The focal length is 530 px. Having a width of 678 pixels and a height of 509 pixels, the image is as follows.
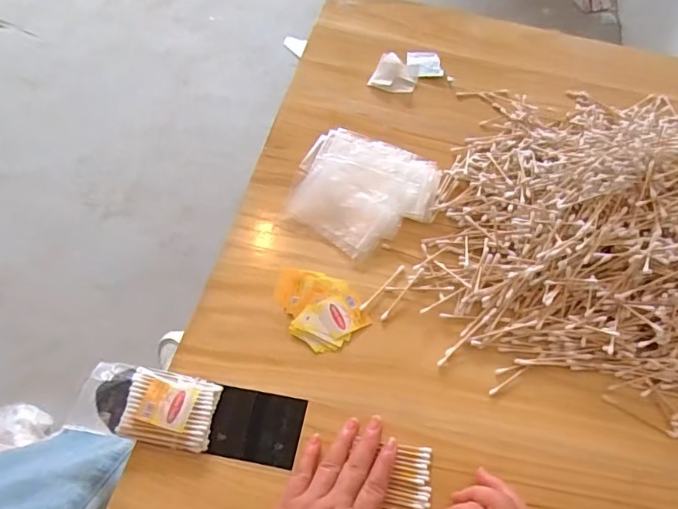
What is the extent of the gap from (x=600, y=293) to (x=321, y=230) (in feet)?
0.945

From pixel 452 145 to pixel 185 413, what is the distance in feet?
1.405

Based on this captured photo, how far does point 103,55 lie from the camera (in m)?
1.496

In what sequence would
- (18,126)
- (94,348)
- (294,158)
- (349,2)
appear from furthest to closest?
1. (18,126)
2. (94,348)
3. (349,2)
4. (294,158)

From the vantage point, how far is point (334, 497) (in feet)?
1.381

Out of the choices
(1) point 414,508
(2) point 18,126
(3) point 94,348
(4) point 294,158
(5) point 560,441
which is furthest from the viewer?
(2) point 18,126

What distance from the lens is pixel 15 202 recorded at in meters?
1.197

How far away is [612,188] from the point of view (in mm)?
522

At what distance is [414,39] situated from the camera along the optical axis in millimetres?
752

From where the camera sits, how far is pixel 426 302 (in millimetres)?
535

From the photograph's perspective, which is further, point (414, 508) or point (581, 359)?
point (581, 359)

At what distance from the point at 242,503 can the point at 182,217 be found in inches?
33.50

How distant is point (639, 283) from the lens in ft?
1.626

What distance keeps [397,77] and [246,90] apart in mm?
803

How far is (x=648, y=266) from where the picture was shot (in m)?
0.487

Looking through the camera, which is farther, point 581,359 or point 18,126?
point 18,126

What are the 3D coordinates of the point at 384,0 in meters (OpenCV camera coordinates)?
(0.070, -0.387, 0.803)

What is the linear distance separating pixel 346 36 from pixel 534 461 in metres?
0.584

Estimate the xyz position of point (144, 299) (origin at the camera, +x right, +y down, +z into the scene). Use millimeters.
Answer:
(-396, 91, 1094)

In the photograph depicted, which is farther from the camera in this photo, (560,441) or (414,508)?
(560,441)

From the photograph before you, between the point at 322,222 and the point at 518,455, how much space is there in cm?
30.2

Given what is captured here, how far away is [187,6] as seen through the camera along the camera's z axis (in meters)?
1.609

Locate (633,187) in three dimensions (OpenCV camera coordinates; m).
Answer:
(0.298, -0.068, 0.524)
